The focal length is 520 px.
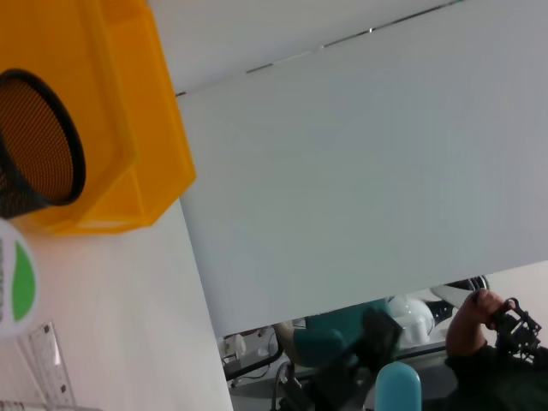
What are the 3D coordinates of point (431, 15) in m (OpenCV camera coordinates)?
(0.247, -0.289, 0.792)

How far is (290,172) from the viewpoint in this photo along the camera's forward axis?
830mm

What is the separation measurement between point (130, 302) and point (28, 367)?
7.40 inches

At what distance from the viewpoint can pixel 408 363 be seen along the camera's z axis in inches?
77.76

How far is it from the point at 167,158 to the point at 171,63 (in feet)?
0.846

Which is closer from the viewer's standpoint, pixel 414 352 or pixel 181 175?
pixel 181 175

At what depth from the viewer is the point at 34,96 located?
324 mm

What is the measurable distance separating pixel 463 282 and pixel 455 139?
4.531 feet

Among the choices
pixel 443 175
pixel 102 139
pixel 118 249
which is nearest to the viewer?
pixel 102 139

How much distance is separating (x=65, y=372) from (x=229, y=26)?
17.49 inches

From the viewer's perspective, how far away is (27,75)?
0.308m

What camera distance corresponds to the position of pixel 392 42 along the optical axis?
2.629 feet

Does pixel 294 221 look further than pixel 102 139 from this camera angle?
Yes

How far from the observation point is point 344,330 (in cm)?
170.2

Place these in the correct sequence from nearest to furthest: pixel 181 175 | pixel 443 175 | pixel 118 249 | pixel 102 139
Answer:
1. pixel 102 139
2. pixel 181 175
3. pixel 118 249
4. pixel 443 175

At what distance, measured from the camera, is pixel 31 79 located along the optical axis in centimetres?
31.2

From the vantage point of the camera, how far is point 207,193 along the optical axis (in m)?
0.854

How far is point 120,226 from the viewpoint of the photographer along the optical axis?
1.597ft

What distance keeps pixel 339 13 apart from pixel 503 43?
0.847ft

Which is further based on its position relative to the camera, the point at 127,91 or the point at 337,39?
the point at 337,39

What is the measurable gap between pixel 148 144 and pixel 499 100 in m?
0.535

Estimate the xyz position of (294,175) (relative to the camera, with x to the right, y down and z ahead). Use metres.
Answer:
(0.044, -0.051, 0.829)

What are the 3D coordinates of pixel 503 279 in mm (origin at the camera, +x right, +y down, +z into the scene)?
(1041, 317, 2321)
